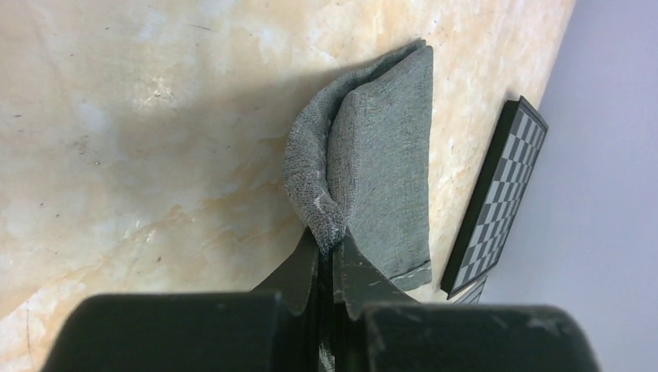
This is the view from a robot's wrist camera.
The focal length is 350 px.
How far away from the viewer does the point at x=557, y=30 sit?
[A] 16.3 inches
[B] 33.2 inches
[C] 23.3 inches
C

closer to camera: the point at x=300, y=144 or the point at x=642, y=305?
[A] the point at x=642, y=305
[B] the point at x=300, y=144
B

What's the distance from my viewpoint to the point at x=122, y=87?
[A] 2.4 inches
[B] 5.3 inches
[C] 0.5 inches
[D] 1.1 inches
B

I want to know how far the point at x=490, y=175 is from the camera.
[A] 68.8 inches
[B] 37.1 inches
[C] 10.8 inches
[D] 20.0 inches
D

